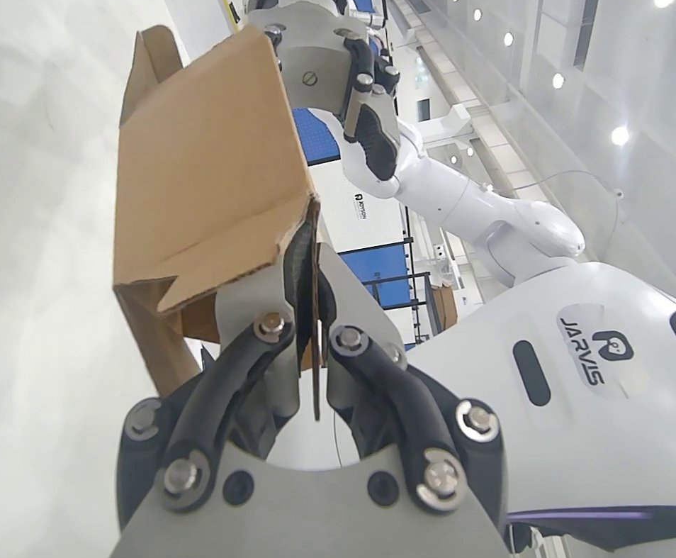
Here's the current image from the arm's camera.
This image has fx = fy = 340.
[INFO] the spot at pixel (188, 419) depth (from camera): 6.8 cm
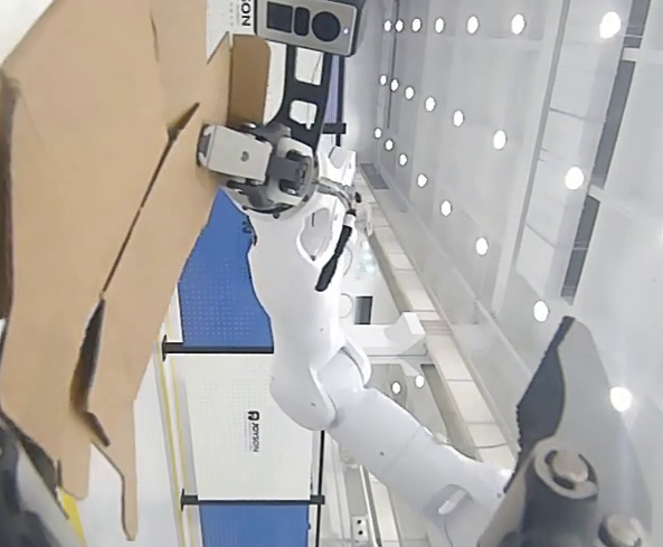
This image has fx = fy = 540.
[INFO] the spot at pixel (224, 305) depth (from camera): 344.5 cm
